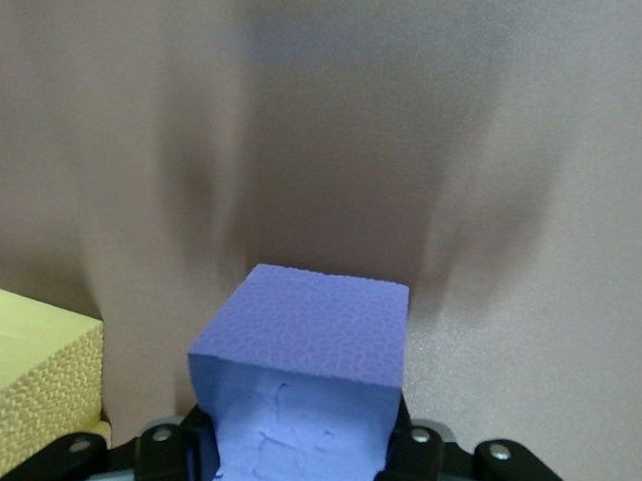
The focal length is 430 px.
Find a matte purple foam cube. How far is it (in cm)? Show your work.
Position in the image: (303, 366)
Edge pixels: (192, 383), (399, 397)
Size in the image = sqrt((399 - 192)^2 + (397 - 383)^2) = 207 px
Physical size ≈ 5.9 cm
Depth = focal length * physical size / size in the image = 430 * 5.9 / 207 = 12.3 cm
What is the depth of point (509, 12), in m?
0.133
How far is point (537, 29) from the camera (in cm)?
13.2
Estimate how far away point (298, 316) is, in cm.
13.7
